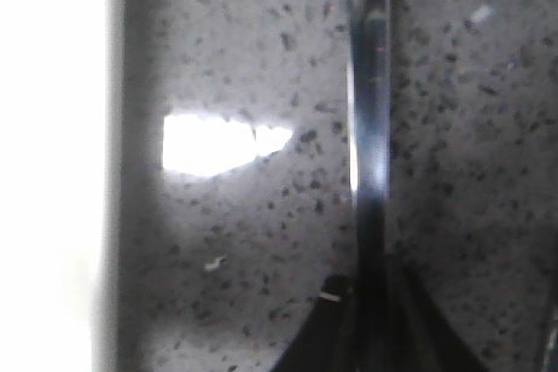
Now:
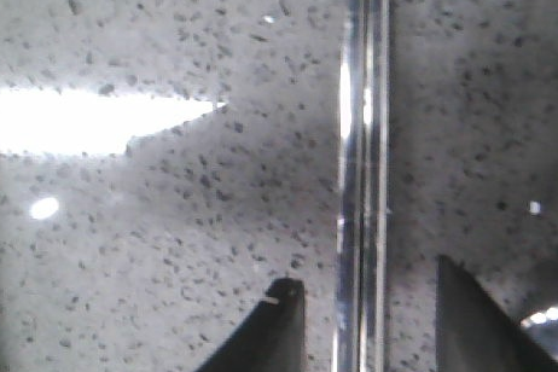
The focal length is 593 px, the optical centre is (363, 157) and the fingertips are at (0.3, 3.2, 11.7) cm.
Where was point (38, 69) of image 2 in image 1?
[235, 108]
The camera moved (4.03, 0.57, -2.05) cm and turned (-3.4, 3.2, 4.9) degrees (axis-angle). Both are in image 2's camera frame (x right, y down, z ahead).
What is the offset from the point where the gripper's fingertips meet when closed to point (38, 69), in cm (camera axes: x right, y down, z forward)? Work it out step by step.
Match in image 1: (235, 108)
Lens distortion: small
Without the rotation = (235, 108) rotated by (3.4, -3.2, -4.9) degrees = (194, 84)
Parallax in x = 194 - 38 = 156 px
Pixels from centre = 194 - 363 = -169 px
Depth = (focal length * move right - pixels from centre * move ahead) / parallax = (593 * 4.03 - (-169) * (-2.05)) / 156 = (2389.79 - 346.45) / 156 = 2043.34 / 156 = 13.1 cm
Right of the camera = (x - centre x) * depth / focal length = (38 - 363) * 13.1 / 593 = -7.2 cm
Down from the camera = (y - centre y) * depth / focal length = (69 - 157) * 13.1 / 593 = -1.9 cm
From the fingertips = (right, down, depth) - fingertips = (-7.2, -1.9, 13.1) - (0.3, 3.2, 11.7) = (-7.5, -5.1, 1.4) cm
Would closing now pinch that exact spot? no
